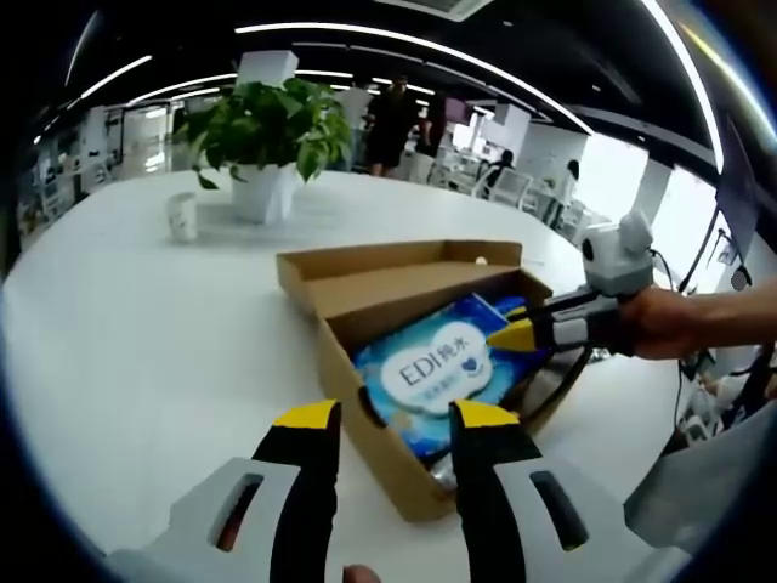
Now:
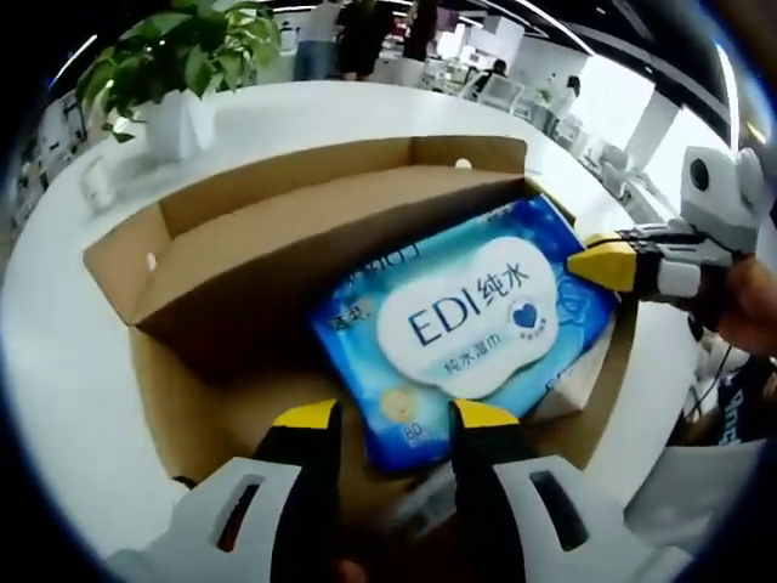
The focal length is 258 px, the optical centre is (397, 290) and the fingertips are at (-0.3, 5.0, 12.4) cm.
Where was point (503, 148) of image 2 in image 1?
[508, 249]
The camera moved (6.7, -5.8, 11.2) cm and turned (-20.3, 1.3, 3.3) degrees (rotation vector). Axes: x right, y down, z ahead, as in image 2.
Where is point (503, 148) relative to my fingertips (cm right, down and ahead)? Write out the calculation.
In image 1: (508, 249)
Lens distortion: too large to triangulate
Depth by eye ≈ 20.9 cm
Right of the camera ≈ 10.3 cm
Down from the camera ≈ -13.8 cm
Offset = (right, down, depth) − fingertips = (10.3, -13.8, 20.9) − (-0.3, 5.0, 12.4) = (10.6, -18.8, 8.5) cm
Is that point where the fingertips would close? no
